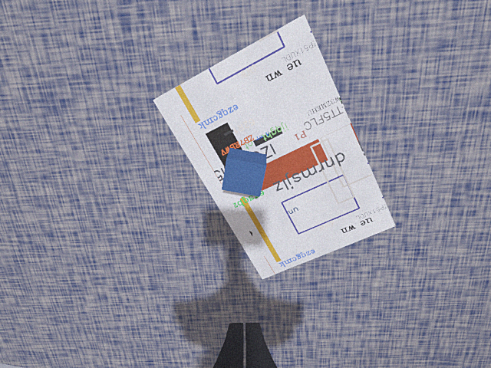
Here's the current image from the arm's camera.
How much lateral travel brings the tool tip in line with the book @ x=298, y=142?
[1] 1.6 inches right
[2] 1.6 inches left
1
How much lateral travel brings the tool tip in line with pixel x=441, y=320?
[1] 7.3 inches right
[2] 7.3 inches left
1
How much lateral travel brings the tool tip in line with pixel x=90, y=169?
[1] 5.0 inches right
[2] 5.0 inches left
2
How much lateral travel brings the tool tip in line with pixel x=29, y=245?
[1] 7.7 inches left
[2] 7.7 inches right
1
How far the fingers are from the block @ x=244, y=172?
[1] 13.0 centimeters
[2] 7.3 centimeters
1
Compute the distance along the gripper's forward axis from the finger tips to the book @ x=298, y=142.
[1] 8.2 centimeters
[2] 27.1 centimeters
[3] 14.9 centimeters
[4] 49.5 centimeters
3
